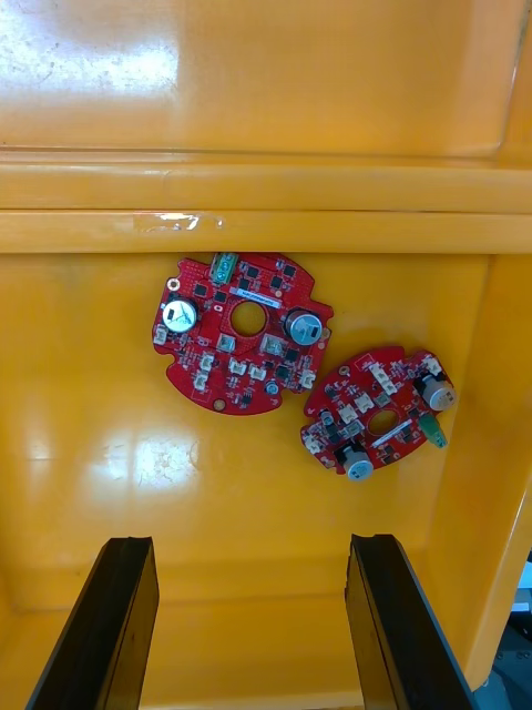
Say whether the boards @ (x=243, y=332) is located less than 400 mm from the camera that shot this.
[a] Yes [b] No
[a] Yes

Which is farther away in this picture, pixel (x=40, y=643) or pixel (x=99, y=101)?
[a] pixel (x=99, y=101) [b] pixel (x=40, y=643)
[b] pixel (x=40, y=643)

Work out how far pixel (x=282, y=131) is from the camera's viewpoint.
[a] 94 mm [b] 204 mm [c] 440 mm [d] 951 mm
[b] 204 mm

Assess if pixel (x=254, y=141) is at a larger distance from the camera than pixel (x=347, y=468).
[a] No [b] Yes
[a] No

